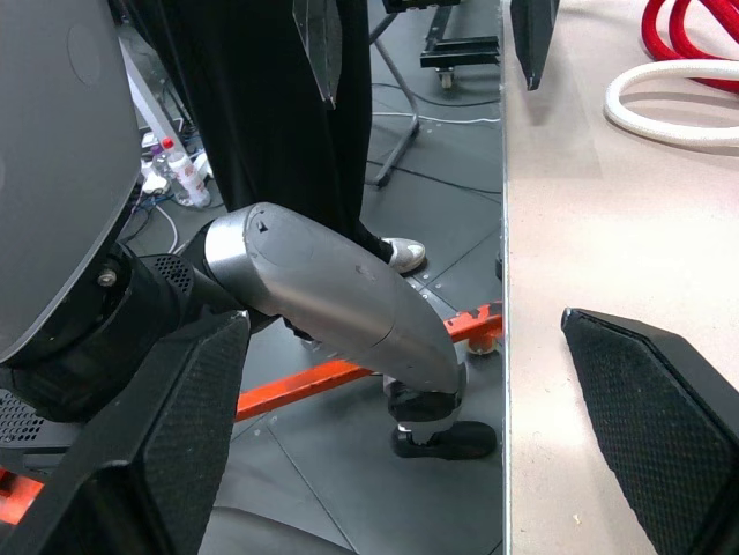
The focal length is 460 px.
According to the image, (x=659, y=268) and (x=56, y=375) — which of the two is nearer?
(x=659, y=268)

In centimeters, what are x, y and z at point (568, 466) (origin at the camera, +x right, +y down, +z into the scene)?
(4.3, 4.0, 9.5)

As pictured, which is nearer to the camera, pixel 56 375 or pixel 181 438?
pixel 181 438

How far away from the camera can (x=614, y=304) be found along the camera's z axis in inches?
4.61

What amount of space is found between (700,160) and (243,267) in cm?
25.7

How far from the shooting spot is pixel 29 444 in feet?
0.700

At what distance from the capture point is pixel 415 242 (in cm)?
111.1

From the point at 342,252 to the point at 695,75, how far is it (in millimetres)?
257

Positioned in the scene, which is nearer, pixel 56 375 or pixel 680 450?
pixel 680 450

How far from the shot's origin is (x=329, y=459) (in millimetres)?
882

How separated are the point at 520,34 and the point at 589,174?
54mm

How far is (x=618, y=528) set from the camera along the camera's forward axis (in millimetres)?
87

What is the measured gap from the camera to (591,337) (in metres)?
0.090

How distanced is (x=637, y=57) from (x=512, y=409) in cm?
16.7

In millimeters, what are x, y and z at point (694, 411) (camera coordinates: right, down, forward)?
(46, 19, 63)

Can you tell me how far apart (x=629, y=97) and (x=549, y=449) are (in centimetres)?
14.2

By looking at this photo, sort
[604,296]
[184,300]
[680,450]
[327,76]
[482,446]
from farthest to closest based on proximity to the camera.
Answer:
[482,446]
[184,300]
[327,76]
[604,296]
[680,450]

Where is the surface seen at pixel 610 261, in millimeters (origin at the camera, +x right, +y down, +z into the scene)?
(69, -4, 127)

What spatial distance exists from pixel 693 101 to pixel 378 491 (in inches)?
32.21

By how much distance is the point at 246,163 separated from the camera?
24.46 inches

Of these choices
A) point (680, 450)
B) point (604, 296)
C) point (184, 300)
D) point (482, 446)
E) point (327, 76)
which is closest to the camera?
point (680, 450)

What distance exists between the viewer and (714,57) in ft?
0.568

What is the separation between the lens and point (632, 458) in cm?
7.7
